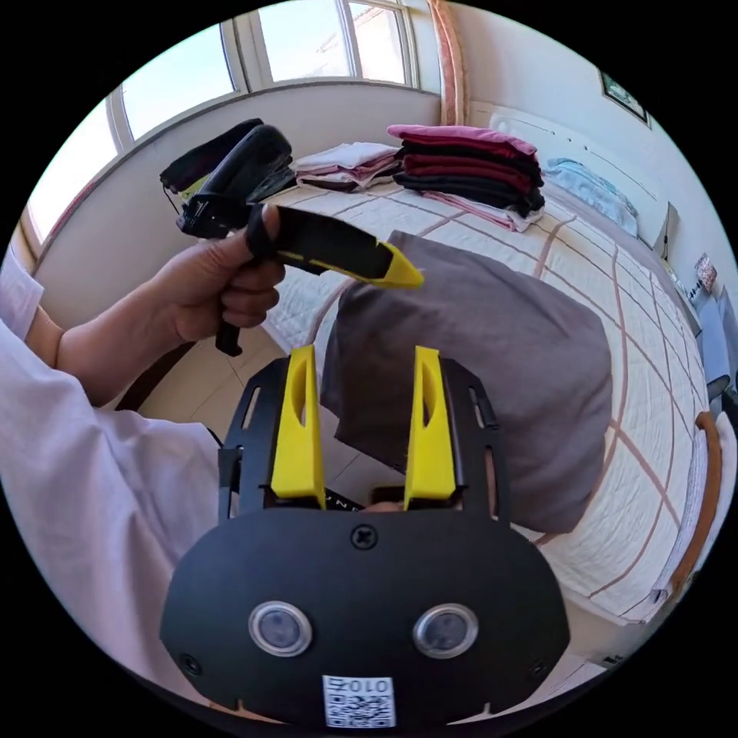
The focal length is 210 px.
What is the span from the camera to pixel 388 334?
225 mm

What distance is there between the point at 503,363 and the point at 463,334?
0.05m

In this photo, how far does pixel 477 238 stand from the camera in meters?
0.31

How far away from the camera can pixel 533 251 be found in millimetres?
295

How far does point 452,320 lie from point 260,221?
197 mm

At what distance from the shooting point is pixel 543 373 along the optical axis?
0.598 ft

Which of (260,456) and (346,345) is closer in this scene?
(260,456)

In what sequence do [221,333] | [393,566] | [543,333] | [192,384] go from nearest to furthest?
1. [393,566]
2. [221,333]
3. [543,333]
4. [192,384]

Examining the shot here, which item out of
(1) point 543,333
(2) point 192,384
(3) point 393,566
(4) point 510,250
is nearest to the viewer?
(3) point 393,566

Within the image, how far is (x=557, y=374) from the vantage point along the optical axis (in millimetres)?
179

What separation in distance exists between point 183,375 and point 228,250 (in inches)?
56.26

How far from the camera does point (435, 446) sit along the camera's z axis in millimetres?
70

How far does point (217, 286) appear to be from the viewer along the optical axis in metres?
0.12

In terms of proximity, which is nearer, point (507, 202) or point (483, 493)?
point (483, 493)

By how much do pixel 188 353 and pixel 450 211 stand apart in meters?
1.56

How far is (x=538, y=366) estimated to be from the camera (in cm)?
18.6

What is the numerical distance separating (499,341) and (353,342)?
158 millimetres

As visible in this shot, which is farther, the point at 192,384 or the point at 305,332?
the point at 192,384

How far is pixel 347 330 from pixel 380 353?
0.157ft

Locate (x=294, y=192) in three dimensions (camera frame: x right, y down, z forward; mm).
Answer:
(-240, -597, 532)

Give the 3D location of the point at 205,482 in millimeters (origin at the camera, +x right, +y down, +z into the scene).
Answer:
(-157, 103, 157)

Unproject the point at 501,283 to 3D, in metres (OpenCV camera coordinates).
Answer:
(0.173, -0.119, 0.233)

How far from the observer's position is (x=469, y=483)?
6.0cm
